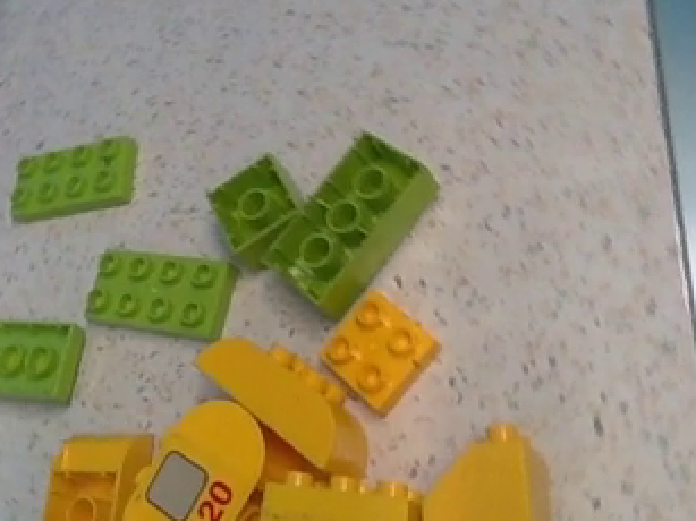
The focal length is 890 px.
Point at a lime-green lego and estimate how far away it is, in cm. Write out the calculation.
Location: (370, 200)
Edges: (299, 289), (409, 156)
Apparent size = √((409 − 299)² + (289 − 156)²) = 173 px
True size ≈ 6.4 cm
Depth = focal length × true size ÷ apparent size = 890 × 6.4 ÷ 173 = 32.9 cm
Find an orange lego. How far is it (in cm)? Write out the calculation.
Location: (379, 347)
Edges: (349, 386), (408, 317)
Apparent size = √((408 − 349)² + (386 − 317)²) = 91 px
True size ≈ 3.1 cm
Depth = focal length × true size ÷ apparent size = 890 × 3.1 ÷ 91 = 30.3 cm
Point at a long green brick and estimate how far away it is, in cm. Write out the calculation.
Location: (7, 359)
Edges: (13, 396), (18, 322)
Apparent size = √((18 − 13)² + (396 − 322)²) = 74 px
True size ≈ 3.3 cm
Depth = focal length × true size ÷ apparent size = 890 × 3.3 ÷ 74 = 39.7 cm
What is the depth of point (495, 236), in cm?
31.8
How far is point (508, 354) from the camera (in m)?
0.297
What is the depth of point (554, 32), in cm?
34.6
